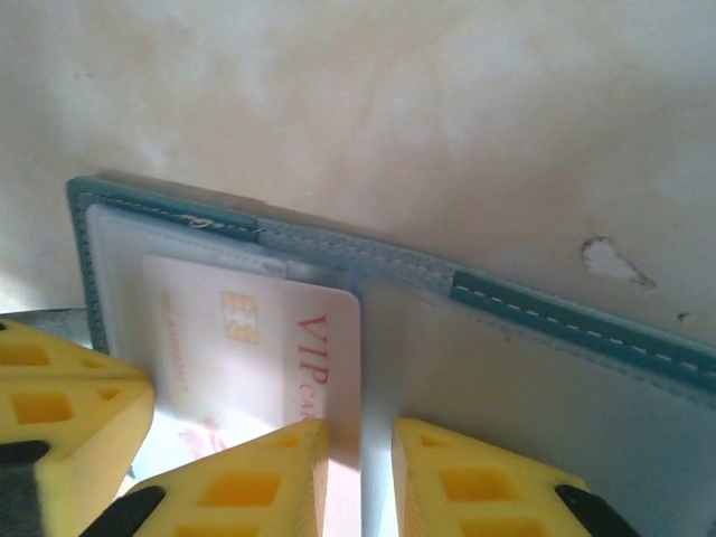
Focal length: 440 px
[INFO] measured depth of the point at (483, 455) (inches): 2.8
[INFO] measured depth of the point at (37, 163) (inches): 4.7
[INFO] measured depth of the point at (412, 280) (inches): 3.2
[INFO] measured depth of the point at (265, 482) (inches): 2.8
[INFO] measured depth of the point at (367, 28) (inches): 2.9
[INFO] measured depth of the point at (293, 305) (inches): 3.6
